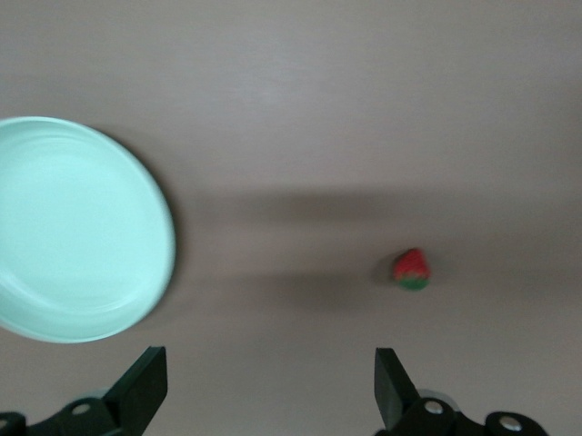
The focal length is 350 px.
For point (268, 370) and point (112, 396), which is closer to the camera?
point (112, 396)

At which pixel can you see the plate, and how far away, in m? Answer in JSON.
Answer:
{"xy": [73, 228], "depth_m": 0.318}

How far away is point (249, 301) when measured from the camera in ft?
1.111

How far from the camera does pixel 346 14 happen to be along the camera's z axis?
11.09 inches

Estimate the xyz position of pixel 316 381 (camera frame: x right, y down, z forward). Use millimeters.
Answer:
(23, 164, 360)

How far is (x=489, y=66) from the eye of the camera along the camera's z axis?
0.955 ft

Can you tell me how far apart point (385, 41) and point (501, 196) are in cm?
17.1

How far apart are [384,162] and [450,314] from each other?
165 mm

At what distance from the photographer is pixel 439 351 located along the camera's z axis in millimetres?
352

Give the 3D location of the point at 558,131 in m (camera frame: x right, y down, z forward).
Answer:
(0.230, -0.079, 0.303)

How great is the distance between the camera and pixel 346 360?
0.354 meters

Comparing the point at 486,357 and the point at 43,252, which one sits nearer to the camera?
the point at 43,252

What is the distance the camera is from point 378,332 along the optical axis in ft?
1.140

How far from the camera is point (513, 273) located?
33.4cm

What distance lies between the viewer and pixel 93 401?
107mm

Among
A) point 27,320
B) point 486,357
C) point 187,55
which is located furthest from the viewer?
point 486,357

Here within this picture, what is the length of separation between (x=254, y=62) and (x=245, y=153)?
7.5 centimetres

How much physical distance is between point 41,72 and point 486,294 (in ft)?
1.461
